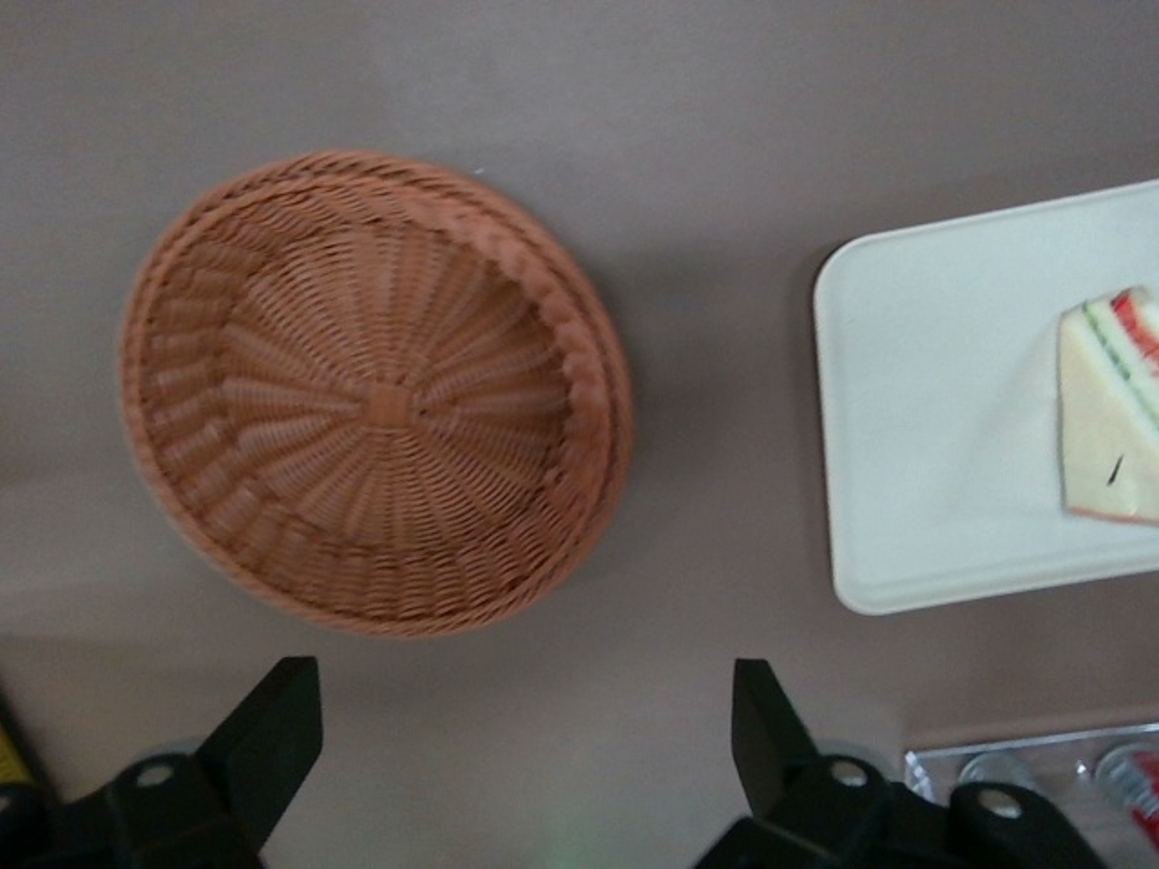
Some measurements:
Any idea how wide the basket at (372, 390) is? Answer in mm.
284 mm
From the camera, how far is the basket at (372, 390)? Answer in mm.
437 mm
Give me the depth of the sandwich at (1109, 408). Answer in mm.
423 mm
